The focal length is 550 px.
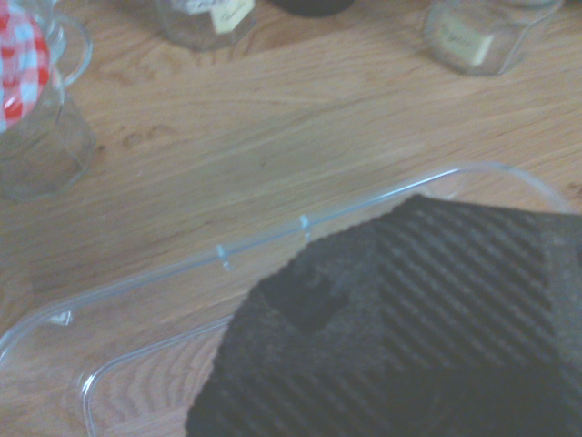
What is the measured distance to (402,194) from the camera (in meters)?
0.339

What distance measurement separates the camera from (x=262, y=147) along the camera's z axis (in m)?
0.352

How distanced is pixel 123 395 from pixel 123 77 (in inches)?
8.11

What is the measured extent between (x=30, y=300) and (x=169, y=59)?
18.1cm

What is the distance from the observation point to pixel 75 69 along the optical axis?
0.382 m

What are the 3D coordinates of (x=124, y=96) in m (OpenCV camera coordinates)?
(-0.111, -0.078, 0.368)

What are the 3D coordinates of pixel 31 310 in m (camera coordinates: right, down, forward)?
(-0.145, 0.054, 0.309)

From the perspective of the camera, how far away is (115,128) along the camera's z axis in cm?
35.7

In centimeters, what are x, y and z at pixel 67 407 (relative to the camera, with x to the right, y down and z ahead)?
(-11.6, 10.1, 28.9)

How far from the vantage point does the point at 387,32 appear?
39.2 cm

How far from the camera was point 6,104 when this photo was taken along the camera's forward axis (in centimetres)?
25.4

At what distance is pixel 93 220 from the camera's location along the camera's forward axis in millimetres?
330

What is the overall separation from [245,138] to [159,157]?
5.5 centimetres

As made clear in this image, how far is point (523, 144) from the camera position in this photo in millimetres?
354

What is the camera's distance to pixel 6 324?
305mm

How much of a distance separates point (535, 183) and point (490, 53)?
8.8cm

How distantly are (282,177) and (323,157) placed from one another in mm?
30

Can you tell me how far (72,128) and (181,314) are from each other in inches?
4.78
